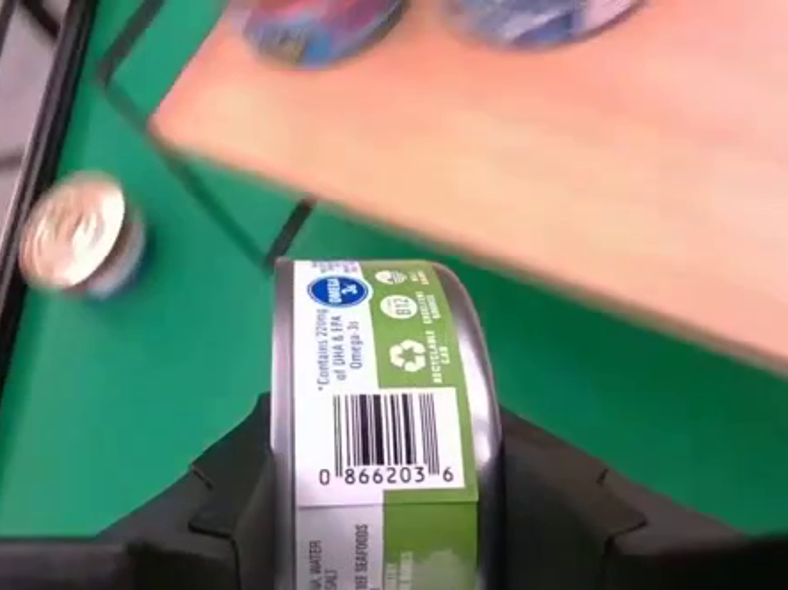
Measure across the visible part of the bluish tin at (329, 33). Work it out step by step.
Actual size ~ 5.8 cm
Edge pixels: (244, 33), (385, 33)
Size in pixels = 385 - 244 = 141 px
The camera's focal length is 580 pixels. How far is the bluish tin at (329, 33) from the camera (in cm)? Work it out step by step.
Depth = focal length * actual size / size in pixels = 580 * 5.8 / 141 = 23.9 cm
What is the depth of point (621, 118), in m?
0.191
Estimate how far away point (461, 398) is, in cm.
8.6
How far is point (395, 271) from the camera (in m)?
0.105
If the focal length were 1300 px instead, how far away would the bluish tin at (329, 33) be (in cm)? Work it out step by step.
Depth = focal length * actual size / size in pixels = 1300 * 5.8 / 141 = 53.5 cm
